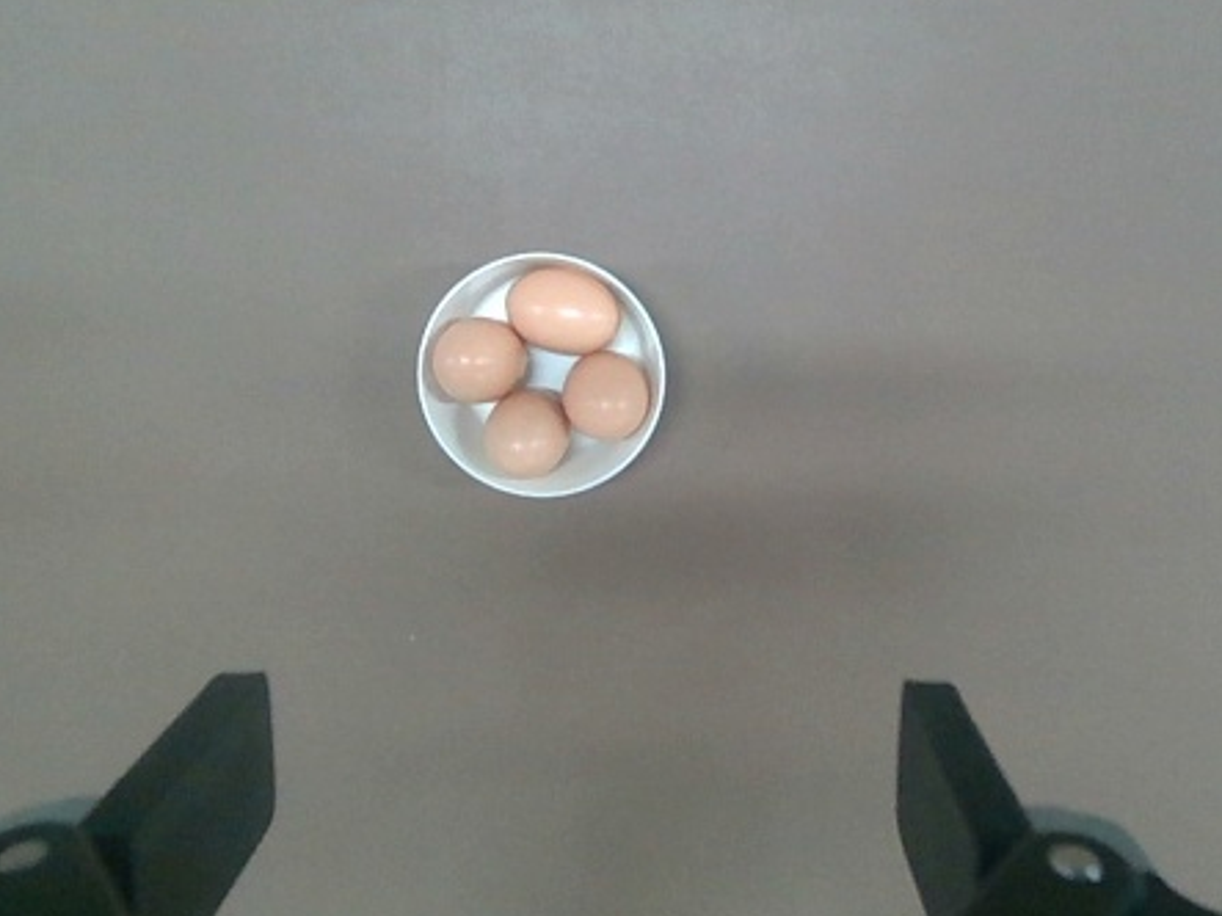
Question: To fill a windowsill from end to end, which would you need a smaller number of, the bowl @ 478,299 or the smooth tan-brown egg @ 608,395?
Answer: The bowl

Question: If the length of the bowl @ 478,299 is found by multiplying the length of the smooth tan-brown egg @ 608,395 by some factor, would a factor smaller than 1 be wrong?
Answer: Yes

